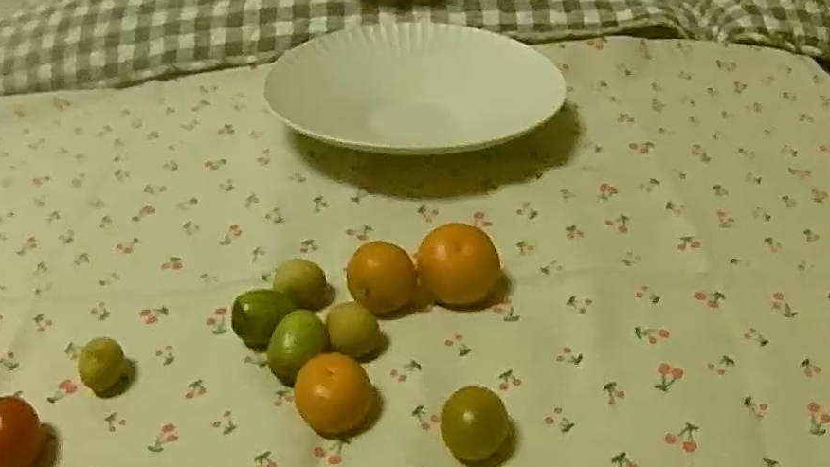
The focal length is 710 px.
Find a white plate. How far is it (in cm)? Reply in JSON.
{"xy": [392, 88], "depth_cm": 52.4}
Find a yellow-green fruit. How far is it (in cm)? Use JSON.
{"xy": [355, 335], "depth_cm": 32.8}
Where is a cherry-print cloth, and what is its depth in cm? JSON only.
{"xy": [740, 301], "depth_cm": 35.0}
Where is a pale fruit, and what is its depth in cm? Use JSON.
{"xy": [297, 276], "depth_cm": 35.4}
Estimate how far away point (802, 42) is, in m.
0.577
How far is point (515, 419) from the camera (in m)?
0.305
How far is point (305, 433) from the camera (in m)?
0.304
